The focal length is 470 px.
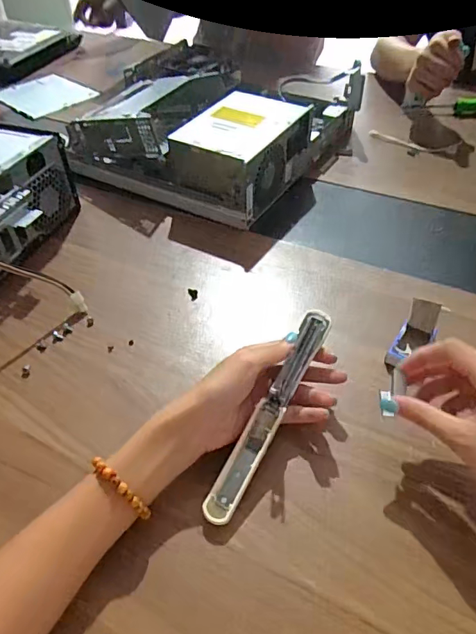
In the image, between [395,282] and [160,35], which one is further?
[160,35]

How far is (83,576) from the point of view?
28.5 centimetres

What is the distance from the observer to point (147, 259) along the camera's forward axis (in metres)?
0.522

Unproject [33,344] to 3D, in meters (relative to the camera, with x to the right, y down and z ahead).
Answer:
(-0.193, 0.026, 0.445)

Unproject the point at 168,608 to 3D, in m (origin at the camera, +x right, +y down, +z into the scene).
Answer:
(-0.042, 0.177, 0.286)

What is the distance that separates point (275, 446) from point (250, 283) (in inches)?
7.51

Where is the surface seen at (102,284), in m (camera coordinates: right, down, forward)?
(-0.141, -0.034, 0.491)

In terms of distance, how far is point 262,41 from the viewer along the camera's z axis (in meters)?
1.023

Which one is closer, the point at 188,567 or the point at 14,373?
the point at 188,567

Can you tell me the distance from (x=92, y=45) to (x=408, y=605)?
112.7 cm

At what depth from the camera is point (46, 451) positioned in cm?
37.3

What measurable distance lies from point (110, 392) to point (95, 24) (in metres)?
0.922

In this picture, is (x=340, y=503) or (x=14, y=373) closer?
(x=340, y=503)

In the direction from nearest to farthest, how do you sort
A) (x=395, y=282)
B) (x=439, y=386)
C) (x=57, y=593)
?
1. (x=57, y=593)
2. (x=439, y=386)
3. (x=395, y=282)

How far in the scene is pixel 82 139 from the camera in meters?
0.646

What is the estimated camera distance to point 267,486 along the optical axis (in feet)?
1.117

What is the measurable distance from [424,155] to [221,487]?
0.557m

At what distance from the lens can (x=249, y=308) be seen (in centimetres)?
47.5

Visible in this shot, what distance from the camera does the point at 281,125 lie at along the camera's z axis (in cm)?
55.9

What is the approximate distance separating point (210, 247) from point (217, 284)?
0.068m

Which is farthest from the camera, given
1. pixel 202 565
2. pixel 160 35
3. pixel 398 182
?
pixel 160 35

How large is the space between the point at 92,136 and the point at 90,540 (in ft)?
1.721

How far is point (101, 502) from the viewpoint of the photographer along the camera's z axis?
29.2 cm
